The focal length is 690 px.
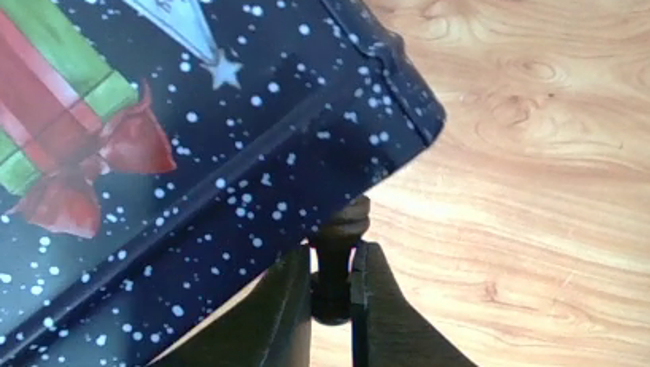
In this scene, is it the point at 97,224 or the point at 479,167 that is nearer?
the point at 97,224

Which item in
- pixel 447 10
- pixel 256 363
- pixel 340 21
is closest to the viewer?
pixel 256 363

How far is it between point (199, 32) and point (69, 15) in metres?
0.020

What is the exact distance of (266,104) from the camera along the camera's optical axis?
0.343ft

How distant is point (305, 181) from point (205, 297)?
0.025 m

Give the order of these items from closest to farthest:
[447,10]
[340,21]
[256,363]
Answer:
1. [256,363]
2. [340,21]
3. [447,10]

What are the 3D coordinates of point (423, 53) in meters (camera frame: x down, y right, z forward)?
(-0.048, 0.037, 0.250)

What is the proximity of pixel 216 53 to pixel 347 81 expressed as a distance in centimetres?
2.0

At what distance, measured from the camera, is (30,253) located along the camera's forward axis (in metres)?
0.111

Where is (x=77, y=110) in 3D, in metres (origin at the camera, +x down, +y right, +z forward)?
(-0.011, -0.038, 0.107)

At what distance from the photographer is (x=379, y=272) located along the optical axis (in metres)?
0.120

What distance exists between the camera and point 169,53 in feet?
0.342

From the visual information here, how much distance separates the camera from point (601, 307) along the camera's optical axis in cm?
28.6

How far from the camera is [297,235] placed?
0.110 m

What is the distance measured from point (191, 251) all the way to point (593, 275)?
21.9 centimetres

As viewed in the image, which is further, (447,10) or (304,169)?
(447,10)

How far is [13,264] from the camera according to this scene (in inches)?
4.39

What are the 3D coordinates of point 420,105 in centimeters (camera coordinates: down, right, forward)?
(-1.2, 1.5, 10.5)

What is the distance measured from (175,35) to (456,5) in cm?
16.4

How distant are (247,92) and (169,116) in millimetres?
13

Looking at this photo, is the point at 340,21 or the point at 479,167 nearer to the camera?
the point at 340,21

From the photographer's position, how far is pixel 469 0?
0.245 meters

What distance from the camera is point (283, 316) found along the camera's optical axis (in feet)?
0.319
